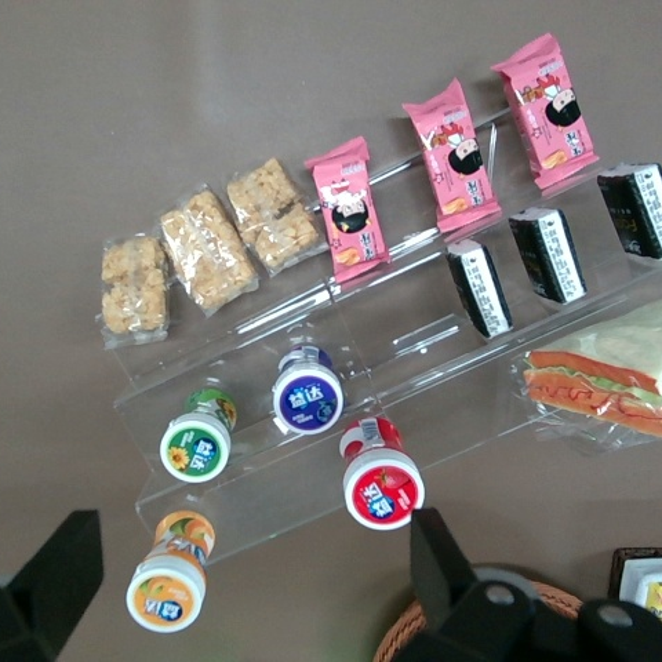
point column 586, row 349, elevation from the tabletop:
20 centimeters
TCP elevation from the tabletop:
42 centimeters
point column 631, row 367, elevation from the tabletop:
23 centimeters
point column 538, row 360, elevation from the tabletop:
17 centimeters
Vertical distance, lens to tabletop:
57 centimeters
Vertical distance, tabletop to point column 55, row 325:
0 centimeters
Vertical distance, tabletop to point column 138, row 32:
0 centimeters
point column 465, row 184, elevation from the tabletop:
7 centimeters
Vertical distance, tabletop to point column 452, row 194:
7 centimeters
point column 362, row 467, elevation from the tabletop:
23 centimeters
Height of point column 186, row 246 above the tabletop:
3 centimeters
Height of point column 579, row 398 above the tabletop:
20 centimeters
